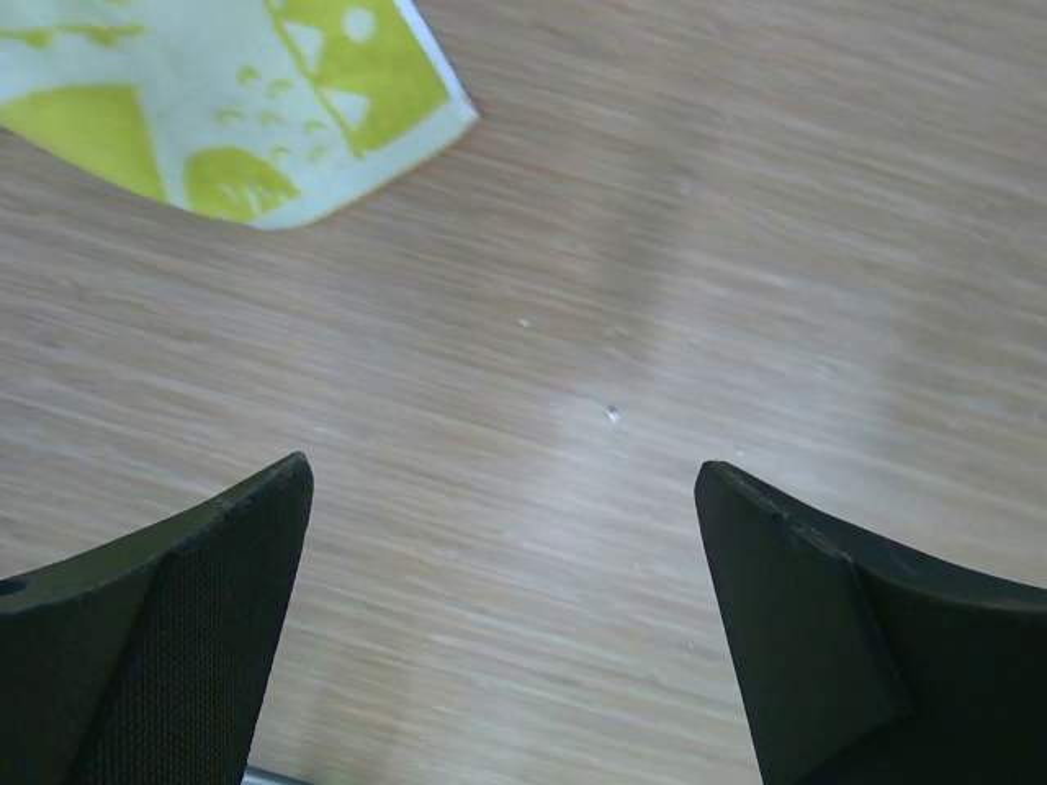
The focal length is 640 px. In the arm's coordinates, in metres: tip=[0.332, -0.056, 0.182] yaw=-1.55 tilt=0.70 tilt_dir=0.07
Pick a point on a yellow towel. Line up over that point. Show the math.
Yellow towel: at (259, 113)
Where the gripper would land: (527, 370)
Offset right in the picture ~ -0.124 m
Offset up in the picture ~ 0.120 m
Picture right, in the arm's axes = (cos(yaw), sin(yaw)) = (cos(-1.55), sin(-1.55)) = (0.021, -1.000)
Picture up, in the arm's axes = (-sin(yaw), cos(yaw)) = (1.000, 0.021)
Move = offset right * picture right + offset up * picture up = -0.124 * (0.021, -1.000) + 0.120 * (1.000, 0.021) = (0.117, 0.127) m
Target = tip + move = (0.332, -0.056) + (0.117, 0.127) = (0.449, 0.071) m
Length of the move = sqrt(0.117**2 + 0.127**2) = 0.173 m
Lined up before the move (within 0.02 m)? 0.173 >= 0.02, so no
